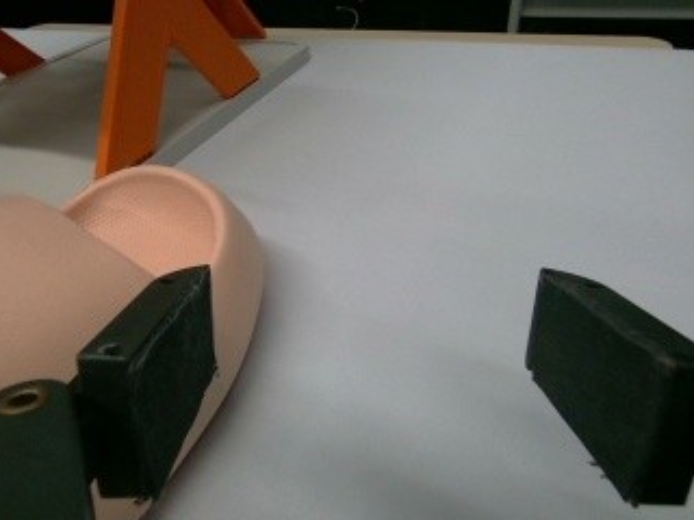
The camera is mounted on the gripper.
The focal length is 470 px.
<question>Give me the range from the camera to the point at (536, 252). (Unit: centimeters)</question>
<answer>It's 19.1cm away.</answer>
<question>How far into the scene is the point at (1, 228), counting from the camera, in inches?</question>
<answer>Approximately 4.6in.</answer>
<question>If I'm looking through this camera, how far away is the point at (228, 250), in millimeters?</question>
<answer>Roughly 150mm.</answer>
